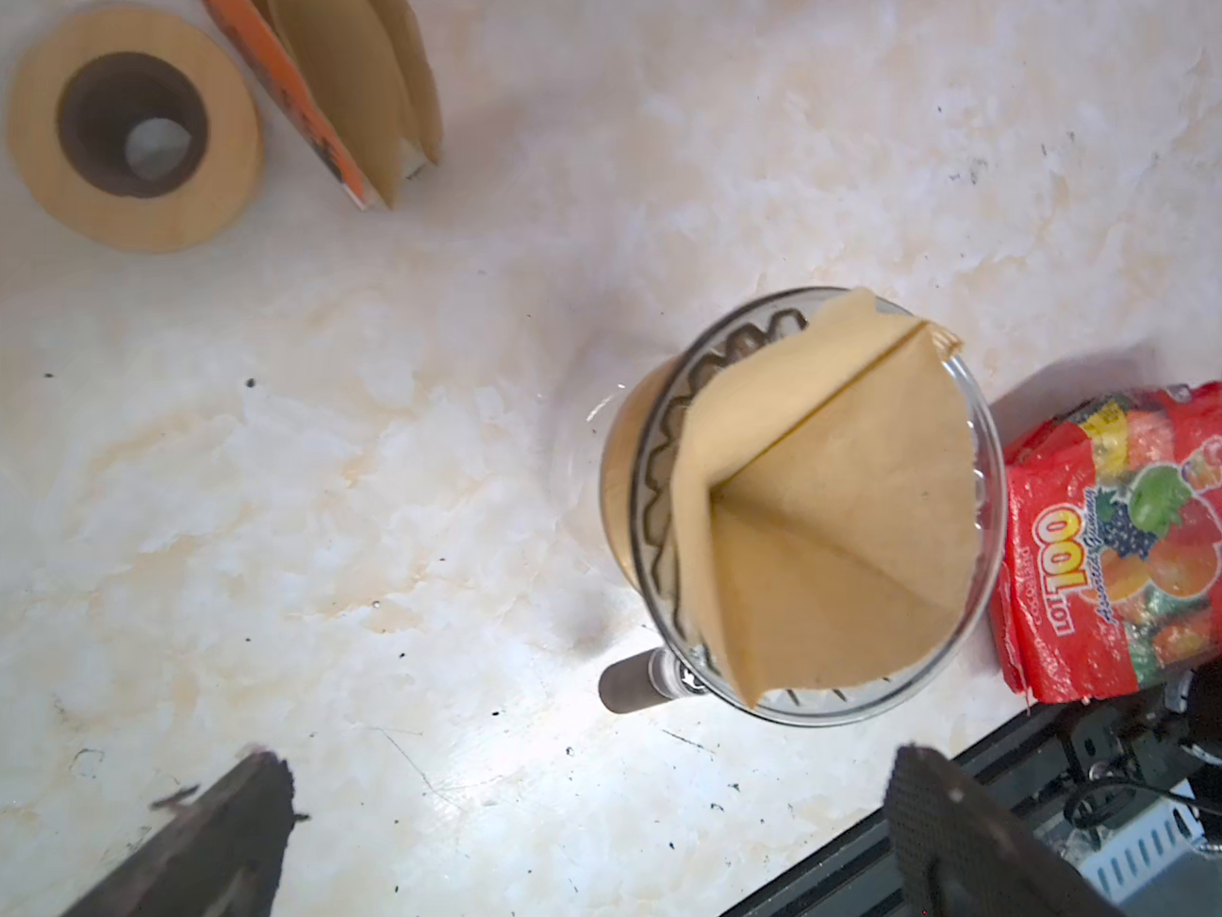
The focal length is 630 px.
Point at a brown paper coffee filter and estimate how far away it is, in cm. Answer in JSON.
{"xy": [822, 491], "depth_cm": 20.6}
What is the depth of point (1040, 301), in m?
0.391
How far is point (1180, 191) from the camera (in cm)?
41.2
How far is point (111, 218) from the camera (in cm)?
27.4
